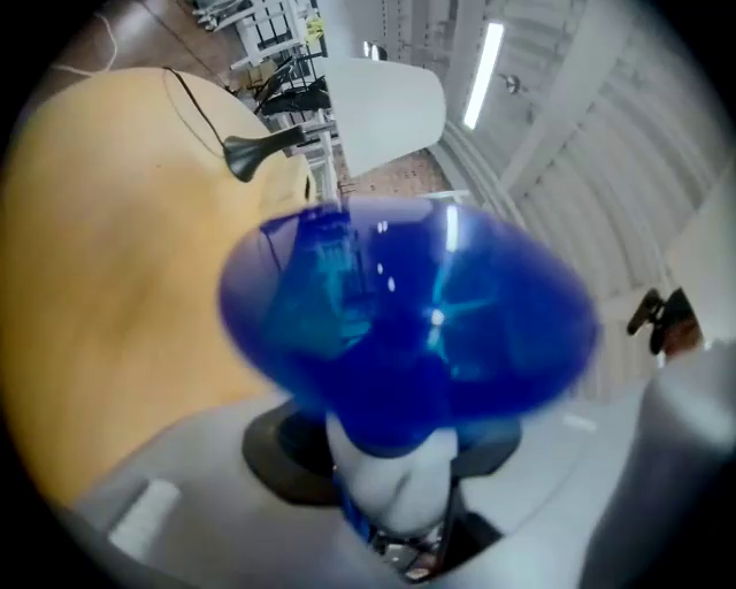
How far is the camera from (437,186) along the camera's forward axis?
2.283 meters

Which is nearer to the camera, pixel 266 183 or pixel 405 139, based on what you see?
pixel 405 139

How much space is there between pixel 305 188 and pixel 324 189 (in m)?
1.276

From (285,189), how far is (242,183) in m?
0.087

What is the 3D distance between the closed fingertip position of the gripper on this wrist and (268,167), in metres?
0.503

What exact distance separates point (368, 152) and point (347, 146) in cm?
4.1

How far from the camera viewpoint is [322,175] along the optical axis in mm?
1572

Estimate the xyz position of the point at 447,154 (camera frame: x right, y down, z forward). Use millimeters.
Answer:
(1320, -2522, 2572)

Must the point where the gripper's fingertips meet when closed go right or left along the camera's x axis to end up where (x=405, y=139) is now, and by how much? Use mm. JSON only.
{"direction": "right", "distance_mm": 38}

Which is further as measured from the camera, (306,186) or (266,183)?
(306,186)

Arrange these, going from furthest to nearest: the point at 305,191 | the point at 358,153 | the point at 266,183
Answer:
the point at 305,191
the point at 266,183
the point at 358,153

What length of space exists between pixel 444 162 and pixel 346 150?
329.2 cm

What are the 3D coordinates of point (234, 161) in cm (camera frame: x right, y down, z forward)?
(-24.5, -22.4, 20.6)

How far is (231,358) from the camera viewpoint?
0.655 feet

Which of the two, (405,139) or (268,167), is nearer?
(405,139)

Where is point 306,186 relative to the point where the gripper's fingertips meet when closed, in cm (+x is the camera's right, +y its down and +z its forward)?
(-19.9, -34.0, 30.5)

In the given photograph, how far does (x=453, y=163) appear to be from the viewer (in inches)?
98.70

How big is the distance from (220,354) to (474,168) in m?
3.253

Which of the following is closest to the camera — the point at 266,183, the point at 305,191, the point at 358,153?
the point at 358,153

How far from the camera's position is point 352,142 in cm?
19.5

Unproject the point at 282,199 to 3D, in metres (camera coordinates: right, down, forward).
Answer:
(-0.190, -0.186, 0.302)

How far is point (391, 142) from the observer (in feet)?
0.724

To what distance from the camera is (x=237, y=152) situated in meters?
0.200

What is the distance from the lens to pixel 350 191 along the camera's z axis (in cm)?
217.0

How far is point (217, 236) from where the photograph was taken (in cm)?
19.4

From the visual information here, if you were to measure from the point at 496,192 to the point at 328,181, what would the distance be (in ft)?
7.392
